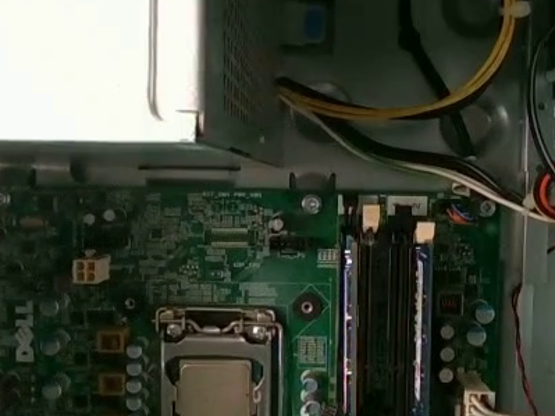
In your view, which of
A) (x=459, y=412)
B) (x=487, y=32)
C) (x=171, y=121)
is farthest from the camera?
(x=487, y=32)

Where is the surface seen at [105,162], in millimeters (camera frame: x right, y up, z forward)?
(-73, 20, 241)

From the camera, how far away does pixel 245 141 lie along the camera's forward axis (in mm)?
137

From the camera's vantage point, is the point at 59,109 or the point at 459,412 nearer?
the point at 59,109

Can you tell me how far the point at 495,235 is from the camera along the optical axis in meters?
0.224

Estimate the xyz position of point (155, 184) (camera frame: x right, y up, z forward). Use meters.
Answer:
(-0.052, 0.010, 0.239)

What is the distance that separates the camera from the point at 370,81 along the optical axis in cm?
23.5

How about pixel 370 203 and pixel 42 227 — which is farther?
pixel 42 227

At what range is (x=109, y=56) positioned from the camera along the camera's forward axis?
0.296 feet

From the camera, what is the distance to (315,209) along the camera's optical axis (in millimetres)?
229

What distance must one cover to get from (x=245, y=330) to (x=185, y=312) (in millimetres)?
26

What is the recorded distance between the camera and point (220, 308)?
23.3 cm

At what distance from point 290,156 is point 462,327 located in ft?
0.334

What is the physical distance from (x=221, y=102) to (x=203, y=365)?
15.3cm

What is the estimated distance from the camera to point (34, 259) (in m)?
0.241

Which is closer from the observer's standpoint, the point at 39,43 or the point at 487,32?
the point at 39,43

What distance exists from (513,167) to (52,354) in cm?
21.3

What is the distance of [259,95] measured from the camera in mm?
161

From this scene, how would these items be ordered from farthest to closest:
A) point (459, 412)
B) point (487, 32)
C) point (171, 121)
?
point (487, 32) > point (459, 412) > point (171, 121)

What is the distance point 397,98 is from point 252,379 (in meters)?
0.134

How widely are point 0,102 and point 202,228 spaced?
0.146 metres

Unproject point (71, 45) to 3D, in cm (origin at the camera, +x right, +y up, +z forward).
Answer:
(-3.3, 2.6, 9.1)

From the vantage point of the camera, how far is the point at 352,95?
236 millimetres
